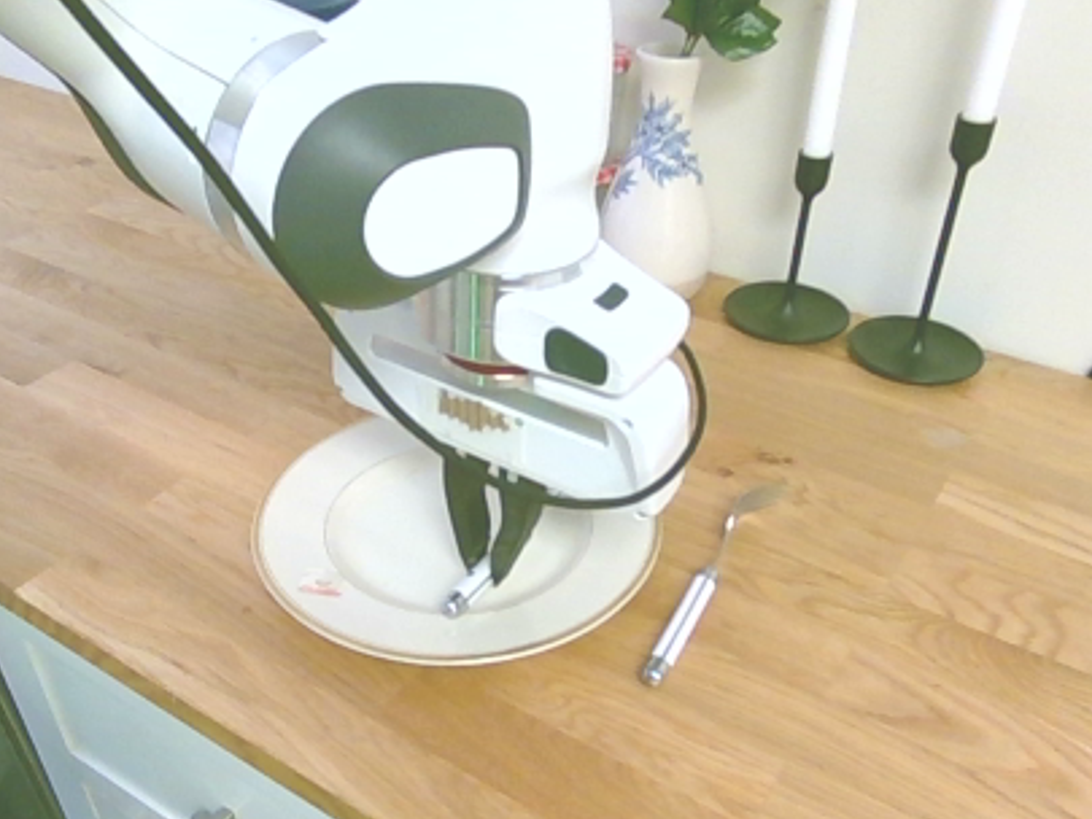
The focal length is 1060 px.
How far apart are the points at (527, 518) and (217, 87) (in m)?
0.284
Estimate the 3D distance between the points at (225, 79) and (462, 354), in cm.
15.6
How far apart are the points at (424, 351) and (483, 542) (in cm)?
12.7
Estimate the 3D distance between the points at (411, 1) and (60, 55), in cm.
13.1
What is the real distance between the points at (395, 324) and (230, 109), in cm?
17.3
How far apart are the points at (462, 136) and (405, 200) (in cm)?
3.0
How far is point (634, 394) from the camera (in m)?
0.476
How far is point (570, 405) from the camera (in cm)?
49.8
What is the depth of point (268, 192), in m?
0.364
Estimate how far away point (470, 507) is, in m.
0.590
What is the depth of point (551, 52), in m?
0.398
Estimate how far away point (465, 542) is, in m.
0.609
